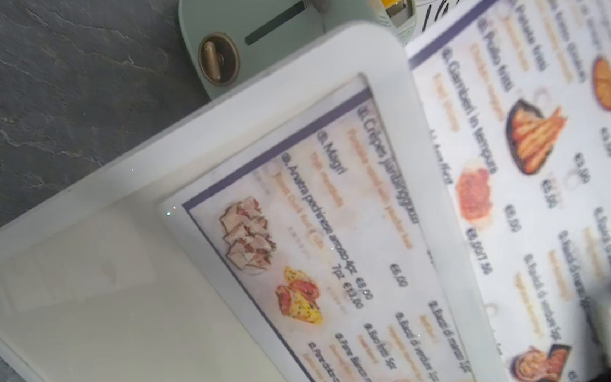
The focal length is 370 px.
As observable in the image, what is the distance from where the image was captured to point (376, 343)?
0.134 meters

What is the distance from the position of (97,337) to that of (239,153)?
0.337 ft

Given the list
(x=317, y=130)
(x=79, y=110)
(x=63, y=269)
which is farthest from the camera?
(x=79, y=110)

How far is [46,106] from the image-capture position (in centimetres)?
21.4

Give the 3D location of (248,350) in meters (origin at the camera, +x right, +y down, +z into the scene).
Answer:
(-0.023, 0.059, 0.140)

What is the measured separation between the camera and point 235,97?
0.336 ft

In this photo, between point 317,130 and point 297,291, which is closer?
point 317,130

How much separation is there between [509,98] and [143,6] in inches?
11.54

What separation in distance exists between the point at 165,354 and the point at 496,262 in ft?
0.416

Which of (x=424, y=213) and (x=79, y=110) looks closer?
(x=424, y=213)

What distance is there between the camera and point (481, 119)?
0.120m

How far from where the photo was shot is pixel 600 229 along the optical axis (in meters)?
0.134

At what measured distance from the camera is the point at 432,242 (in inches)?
4.63

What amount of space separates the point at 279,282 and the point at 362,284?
2.8 centimetres

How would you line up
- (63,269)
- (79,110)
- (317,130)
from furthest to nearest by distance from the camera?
(79,110) → (63,269) → (317,130)

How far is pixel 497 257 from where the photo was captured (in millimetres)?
126

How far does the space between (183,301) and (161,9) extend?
283 millimetres

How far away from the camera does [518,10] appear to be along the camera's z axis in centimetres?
12.2

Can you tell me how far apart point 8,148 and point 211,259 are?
0.160 m

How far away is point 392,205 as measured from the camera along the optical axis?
0.373 feet

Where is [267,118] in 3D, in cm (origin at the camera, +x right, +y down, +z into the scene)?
(-1.1, -1.9, 10.5)

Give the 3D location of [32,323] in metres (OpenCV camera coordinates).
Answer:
(-0.120, 0.054, 0.141)

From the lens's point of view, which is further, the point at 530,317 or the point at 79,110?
the point at 79,110
